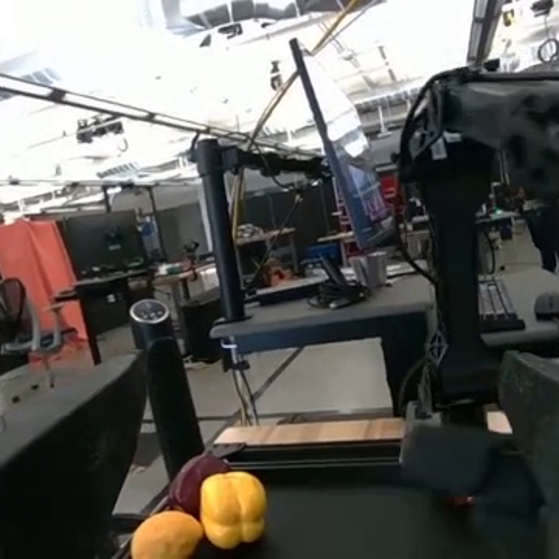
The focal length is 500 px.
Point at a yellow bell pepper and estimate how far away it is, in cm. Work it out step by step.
Position in the image: (233, 494)
Endpoints: (201, 510), (264, 510)
Apparent size = 264 - 201 = 63 px
Real size ≈ 6.9 cm
Depth = focal length × real size / apparent size = 500 × 6.9 / 63 = 54.8 cm
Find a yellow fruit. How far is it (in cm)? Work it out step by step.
Position in the image: (168, 536)
Endpoints: (134, 534), (202, 534)
Apparent size = 202 - 134 = 68 px
Real size ≈ 7.3 cm
Depth = focal length × real size / apparent size = 500 × 7.3 / 68 = 53.7 cm
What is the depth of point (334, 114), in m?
1.04
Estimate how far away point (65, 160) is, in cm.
541.5
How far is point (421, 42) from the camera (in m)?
4.73
